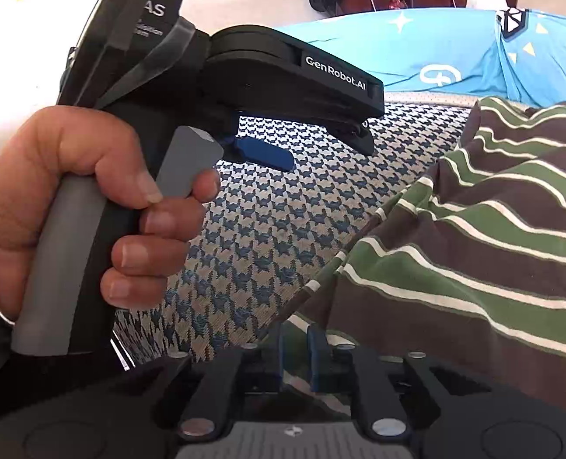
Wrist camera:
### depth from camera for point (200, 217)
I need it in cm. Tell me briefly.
About 14.5 cm.

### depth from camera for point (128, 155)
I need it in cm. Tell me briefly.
About 10.5 cm.

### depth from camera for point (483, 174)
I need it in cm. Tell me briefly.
About 25.6 cm.

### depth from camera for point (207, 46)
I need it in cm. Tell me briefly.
About 11.5 cm.

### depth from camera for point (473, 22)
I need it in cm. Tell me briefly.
About 38.8 cm.

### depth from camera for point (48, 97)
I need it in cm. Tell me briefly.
About 81.8 cm.

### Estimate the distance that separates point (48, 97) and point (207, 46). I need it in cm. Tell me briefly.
Just about 110.2 cm.

